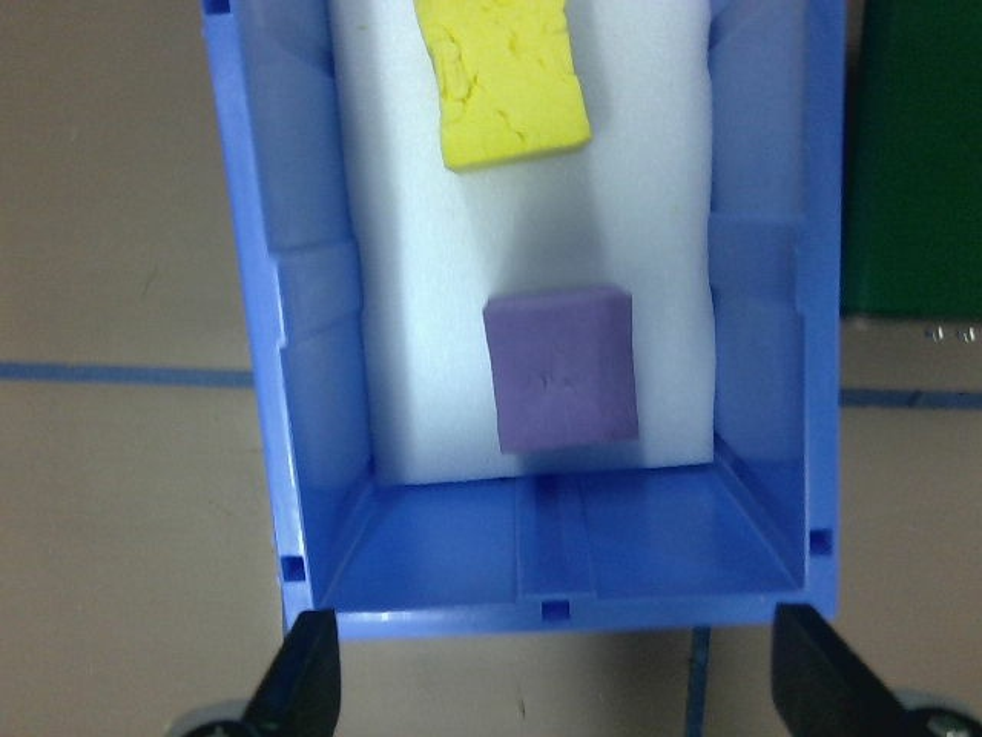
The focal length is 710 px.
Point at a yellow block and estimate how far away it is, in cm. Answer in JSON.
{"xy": [502, 76], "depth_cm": 27.3}
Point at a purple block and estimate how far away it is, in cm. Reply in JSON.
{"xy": [563, 369], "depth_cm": 29.3}
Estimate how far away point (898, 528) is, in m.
0.396
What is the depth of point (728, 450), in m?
0.339
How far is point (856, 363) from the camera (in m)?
0.379
